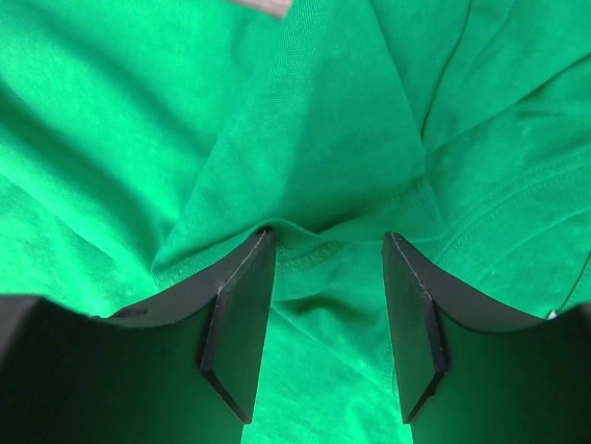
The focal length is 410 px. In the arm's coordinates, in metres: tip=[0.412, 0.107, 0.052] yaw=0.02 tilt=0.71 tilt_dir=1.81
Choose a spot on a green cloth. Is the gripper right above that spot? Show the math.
Green cloth: pixel (459, 97)
Where the gripper would land: (336, 227)
Offset right in the picture: about 0.047 m
Offset up in the picture: about 0.053 m
Picture right, in the arm's axes = (cos(yaw), sin(yaw)) = (cos(0.02), sin(0.02)) = (1.000, 0.020)
Picture up, in the arm's axes = (-sin(yaw), cos(yaw)) = (-0.020, 1.000)
Move = offset right * picture right + offset up * picture up = 0.047 * (1.000, 0.020) + 0.053 * (-0.020, 1.000) = (0.046, 0.054) m
Target = tip + move = (0.412, 0.107) + (0.046, 0.054) = (0.458, 0.161) m
Length of the move = sqrt(0.046^2 + 0.054^2) = 0.071 m
Lined up (within 0.02 m)? 0.071 >= 0.02, so no
